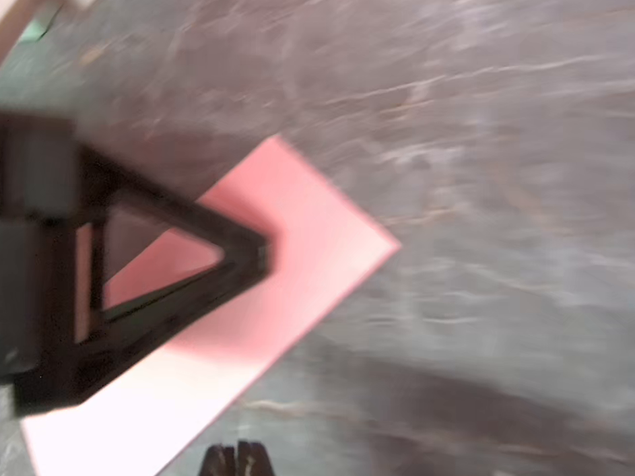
Input: If I'm looking through this camera, how far away is the point at (230, 223)? Use a full sentence.
Output: The z-distance from the camera to the point at (230, 223) is 14.9 centimetres.
Input: If I'm looking through this camera, how far away is the point at (389, 250)? Use a full sentence.
Output: The z-distance from the camera to the point at (389, 250) is 16.6 centimetres.
Input: If I'm looking through this camera, how far away is the point at (11, 268)? Use a full sentence.
Output: The z-distance from the camera to the point at (11, 268) is 7.4 centimetres.
